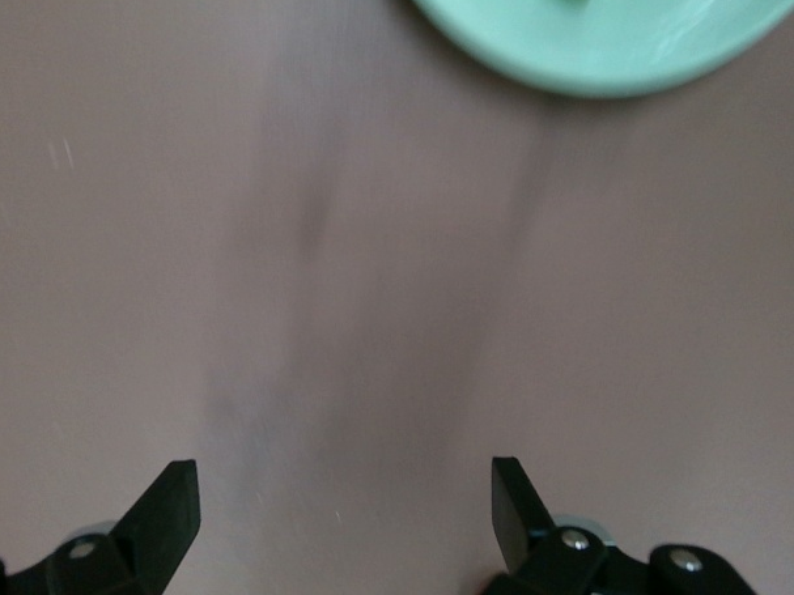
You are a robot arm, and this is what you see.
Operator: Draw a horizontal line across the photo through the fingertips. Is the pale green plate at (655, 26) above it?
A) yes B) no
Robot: A)
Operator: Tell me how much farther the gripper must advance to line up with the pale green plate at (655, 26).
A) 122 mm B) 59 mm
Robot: B)
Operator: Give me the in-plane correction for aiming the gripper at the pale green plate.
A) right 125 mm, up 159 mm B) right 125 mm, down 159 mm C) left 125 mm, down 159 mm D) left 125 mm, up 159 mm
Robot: A)
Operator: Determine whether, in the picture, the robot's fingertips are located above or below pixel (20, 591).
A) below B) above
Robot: B)
